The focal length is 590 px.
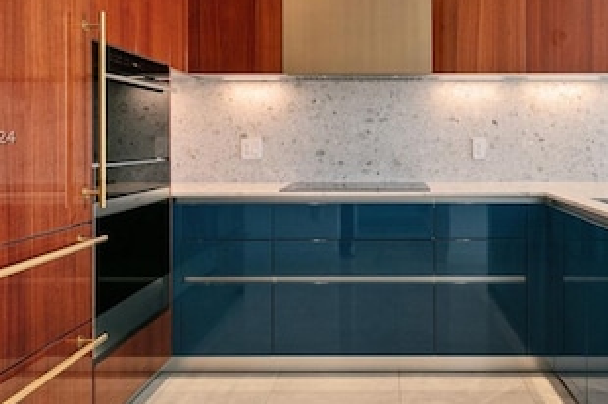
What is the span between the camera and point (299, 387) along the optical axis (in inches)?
111

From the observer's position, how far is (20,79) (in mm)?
1756

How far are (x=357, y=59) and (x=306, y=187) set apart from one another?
732 mm

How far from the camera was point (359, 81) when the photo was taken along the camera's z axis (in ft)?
10.9

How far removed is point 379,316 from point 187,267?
943mm

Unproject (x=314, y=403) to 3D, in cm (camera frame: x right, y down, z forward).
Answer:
(6, 85, 265)

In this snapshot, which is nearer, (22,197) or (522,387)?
(22,197)

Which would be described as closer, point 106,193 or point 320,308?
point 106,193

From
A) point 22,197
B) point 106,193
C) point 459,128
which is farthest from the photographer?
point 459,128

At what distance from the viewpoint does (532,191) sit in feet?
8.93

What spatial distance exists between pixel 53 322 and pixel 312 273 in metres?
1.20

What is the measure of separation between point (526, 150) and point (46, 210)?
7.95ft

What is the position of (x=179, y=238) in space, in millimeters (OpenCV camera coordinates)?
(-570, 160, 2961)

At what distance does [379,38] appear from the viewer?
2.93m

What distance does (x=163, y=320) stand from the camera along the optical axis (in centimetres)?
291

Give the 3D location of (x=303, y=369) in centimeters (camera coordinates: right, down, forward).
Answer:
(2, 80, 298)

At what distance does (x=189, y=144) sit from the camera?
3.50 metres

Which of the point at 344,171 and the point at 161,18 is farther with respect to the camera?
the point at 344,171

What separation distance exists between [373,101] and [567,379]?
1.73m

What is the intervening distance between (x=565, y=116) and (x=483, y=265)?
42.5 inches

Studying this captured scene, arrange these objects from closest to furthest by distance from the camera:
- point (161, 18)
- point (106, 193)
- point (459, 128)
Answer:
point (106, 193)
point (161, 18)
point (459, 128)

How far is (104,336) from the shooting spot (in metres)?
2.26

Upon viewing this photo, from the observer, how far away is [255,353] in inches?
118
